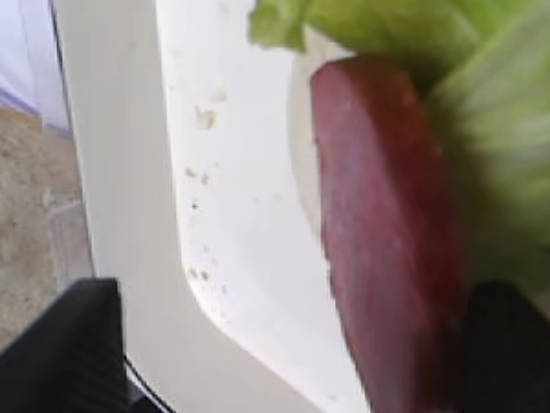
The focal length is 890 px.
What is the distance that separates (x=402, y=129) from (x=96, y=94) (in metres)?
0.13

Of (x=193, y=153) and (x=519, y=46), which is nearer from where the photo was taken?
(x=519, y=46)

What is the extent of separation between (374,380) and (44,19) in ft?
0.44

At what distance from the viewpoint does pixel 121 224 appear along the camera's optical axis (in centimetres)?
25.4

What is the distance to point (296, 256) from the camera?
22.2cm

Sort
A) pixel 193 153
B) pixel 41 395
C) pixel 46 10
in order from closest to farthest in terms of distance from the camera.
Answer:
pixel 41 395, pixel 46 10, pixel 193 153

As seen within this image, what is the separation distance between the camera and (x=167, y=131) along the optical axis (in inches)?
9.69

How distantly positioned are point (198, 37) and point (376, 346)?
112mm

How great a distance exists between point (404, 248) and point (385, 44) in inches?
1.57

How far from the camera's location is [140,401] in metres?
0.42

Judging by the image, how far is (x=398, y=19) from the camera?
0.442ft

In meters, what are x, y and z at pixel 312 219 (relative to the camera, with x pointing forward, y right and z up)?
(0.184, 0.008, -0.003)

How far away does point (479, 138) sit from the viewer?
0.11 m

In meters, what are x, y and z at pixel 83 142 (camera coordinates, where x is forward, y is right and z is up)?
(0.236, -0.050, 0.017)

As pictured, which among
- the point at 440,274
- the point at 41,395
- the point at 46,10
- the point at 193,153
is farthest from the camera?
the point at 193,153

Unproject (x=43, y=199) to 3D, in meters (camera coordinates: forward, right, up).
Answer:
(0.277, -0.071, 0.003)

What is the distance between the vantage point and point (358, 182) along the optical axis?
12.3cm

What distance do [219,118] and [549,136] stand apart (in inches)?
4.91

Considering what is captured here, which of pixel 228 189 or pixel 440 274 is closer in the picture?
pixel 440 274

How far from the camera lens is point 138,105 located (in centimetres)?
23.8

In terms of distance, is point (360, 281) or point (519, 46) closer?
point (519, 46)

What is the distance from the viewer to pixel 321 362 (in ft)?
0.77

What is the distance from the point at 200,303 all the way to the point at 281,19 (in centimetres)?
16.3
